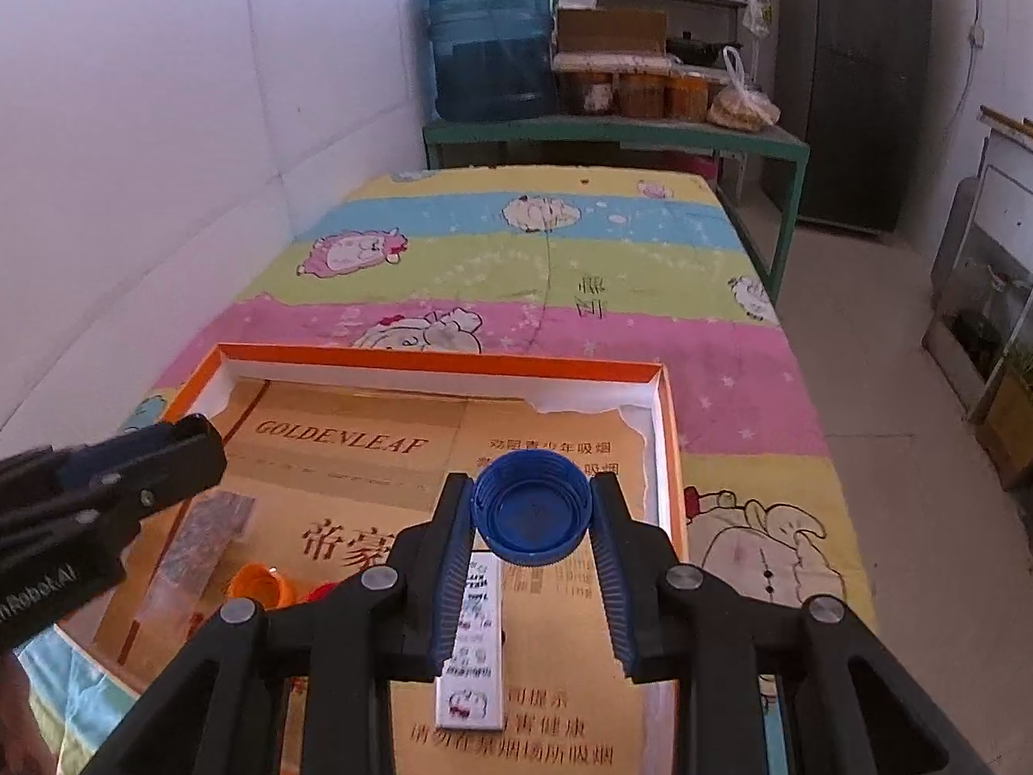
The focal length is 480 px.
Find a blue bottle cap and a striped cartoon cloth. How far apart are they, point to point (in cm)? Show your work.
Blue bottle cap: pixel (532, 514), depth ~ 11.8 cm
Striped cartoon cloth: pixel (540, 256), depth ~ 43.0 cm
Gap across the image ~ 13.7 cm
Depth gap = 43.0 - 11.8 = 31.2 cm
Straight-line distance = sqrt(gap across the image**2 + depth gap**2) = sqrt(13.7**2 + 31.2**2) = 34.1 cm
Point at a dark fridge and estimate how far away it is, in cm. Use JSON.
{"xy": [854, 70], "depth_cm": 128.0}
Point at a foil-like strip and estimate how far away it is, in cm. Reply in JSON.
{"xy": [202, 540], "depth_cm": 18.2}
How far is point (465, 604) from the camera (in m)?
0.174
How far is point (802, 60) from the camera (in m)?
1.378
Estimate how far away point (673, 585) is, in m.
0.075
